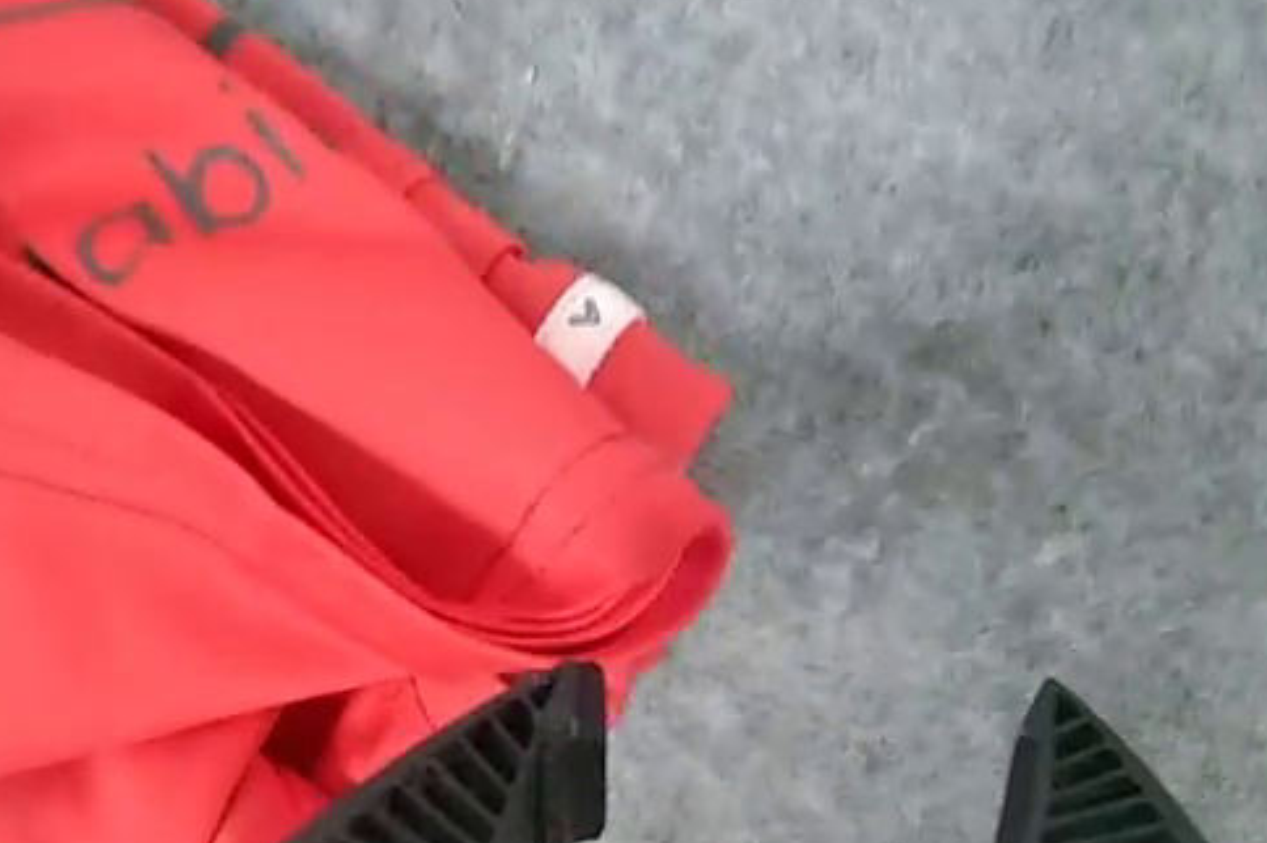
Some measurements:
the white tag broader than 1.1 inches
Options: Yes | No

No

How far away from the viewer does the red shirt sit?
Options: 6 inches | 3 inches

6 inches

